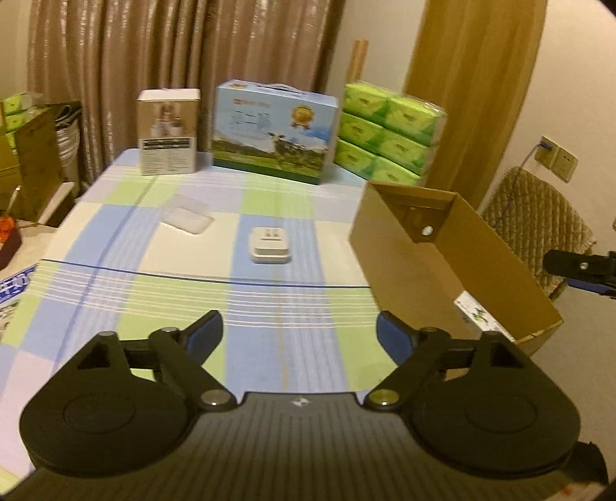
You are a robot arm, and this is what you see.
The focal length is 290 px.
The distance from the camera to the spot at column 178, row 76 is 44.7 inches.
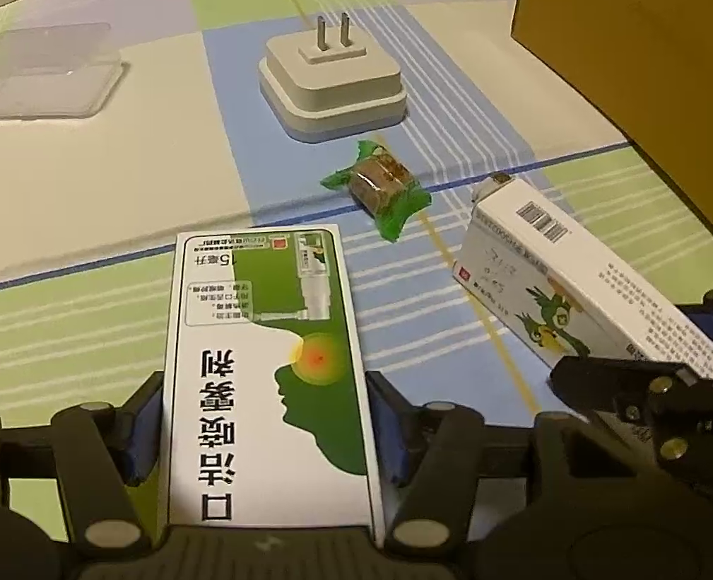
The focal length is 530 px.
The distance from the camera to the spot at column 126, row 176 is 8.4 inches.
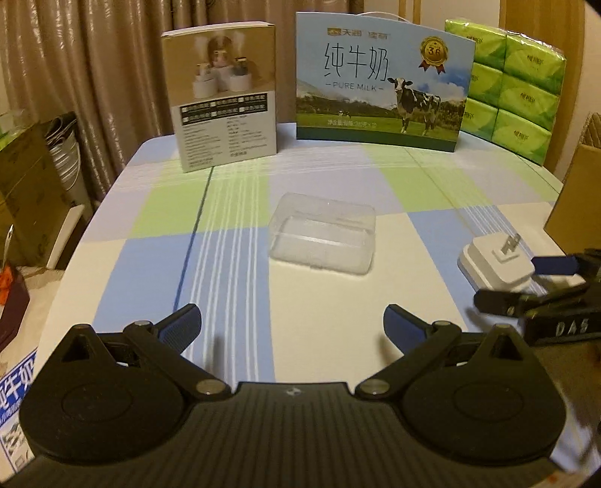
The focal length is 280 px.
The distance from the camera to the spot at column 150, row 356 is 2.7 inches.
